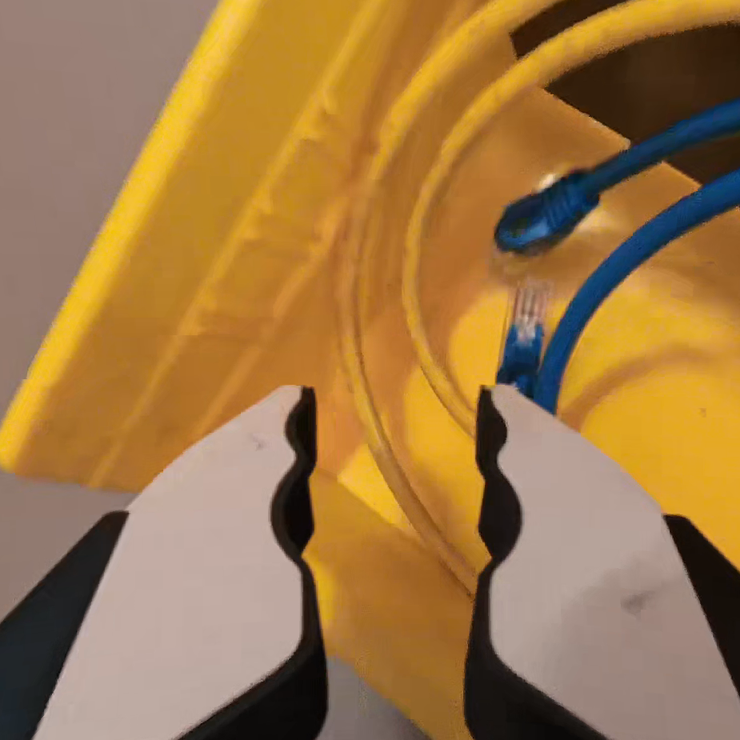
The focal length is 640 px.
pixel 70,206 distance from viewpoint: 25.3 centimeters
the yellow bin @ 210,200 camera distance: 12.6 centimeters
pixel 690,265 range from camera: 17.7 centimeters
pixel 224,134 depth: 12.0 centimeters
